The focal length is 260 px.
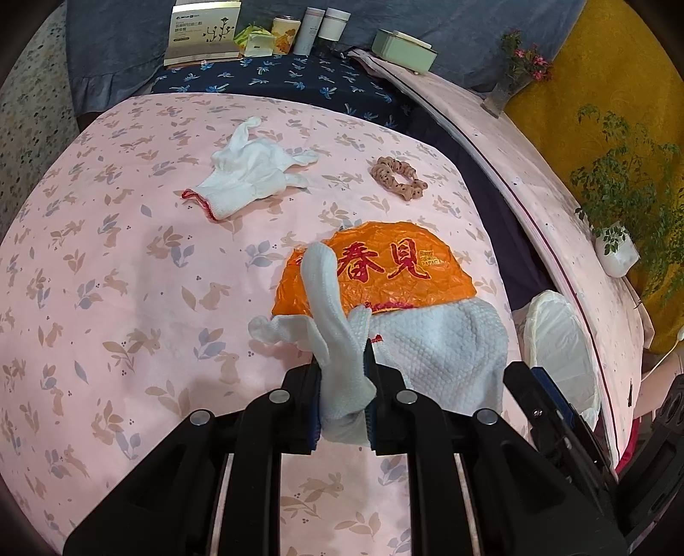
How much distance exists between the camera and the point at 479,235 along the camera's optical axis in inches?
12.91

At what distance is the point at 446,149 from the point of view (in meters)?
0.653

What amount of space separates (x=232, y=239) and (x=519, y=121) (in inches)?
51.49

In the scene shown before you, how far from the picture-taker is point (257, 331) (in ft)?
0.501

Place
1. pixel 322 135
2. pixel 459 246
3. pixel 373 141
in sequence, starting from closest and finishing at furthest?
1. pixel 459 246
2. pixel 322 135
3. pixel 373 141

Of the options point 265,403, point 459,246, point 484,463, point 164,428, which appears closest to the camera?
point 484,463

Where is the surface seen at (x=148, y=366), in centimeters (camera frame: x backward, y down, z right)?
(-14.0, 6.2, -13.7)

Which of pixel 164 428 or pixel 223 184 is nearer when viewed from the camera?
pixel 164 428

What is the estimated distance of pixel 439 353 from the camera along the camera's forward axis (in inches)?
6.34

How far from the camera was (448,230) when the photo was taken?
0.313 metres

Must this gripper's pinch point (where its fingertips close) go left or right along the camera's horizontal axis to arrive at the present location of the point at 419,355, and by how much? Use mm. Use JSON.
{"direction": "right", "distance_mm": 50}

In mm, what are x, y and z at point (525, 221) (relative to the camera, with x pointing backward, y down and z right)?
(-400, -106, 343)

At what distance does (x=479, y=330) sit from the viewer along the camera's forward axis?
6.37 inches

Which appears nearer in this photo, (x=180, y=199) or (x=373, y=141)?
(x=180, y=199)

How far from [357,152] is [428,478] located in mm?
361

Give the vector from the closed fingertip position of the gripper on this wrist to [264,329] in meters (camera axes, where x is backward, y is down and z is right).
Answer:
(-0.020, -0.004, -0.046)

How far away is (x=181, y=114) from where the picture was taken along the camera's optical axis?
0.913ft

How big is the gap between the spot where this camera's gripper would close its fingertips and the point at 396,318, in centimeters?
5.1

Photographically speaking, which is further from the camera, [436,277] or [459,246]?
[459,246]

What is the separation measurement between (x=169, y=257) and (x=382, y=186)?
0.250 meters

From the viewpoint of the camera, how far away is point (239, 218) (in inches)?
8.80

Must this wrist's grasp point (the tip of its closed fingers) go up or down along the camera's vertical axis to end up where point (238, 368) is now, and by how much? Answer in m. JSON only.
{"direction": "down", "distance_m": 0.028}

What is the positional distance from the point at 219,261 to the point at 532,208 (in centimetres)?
51.4

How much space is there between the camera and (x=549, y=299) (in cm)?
31.1

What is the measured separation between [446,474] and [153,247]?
0.789 feet

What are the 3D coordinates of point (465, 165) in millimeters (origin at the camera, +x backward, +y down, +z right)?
(-610, -302, 330)
